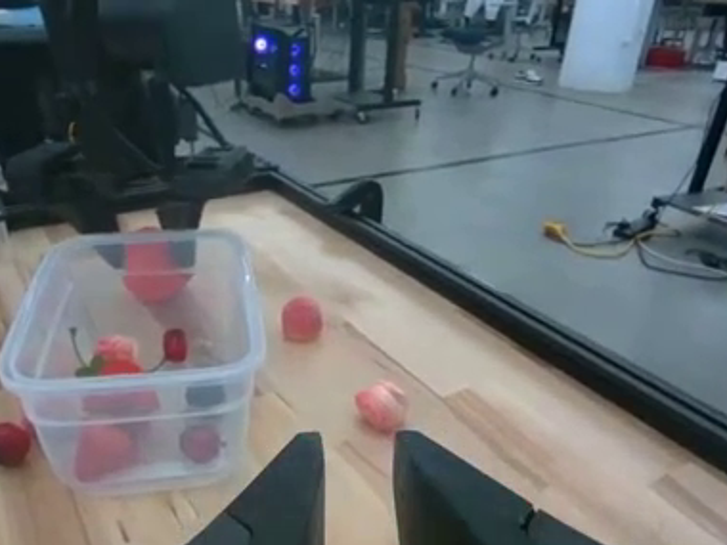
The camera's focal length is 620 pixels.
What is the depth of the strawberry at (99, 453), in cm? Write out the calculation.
True span ~ 2.8 cm
Edges: (77, 453), (136, 453)
Span in pixels = 136 - 77 = 59 px
Distance from the camera = focal length * true span / span in pixels = 620 * 2.8 / 59 = 29.4 cm
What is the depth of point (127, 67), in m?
0.389
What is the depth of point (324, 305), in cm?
51.3
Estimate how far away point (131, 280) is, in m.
0.419
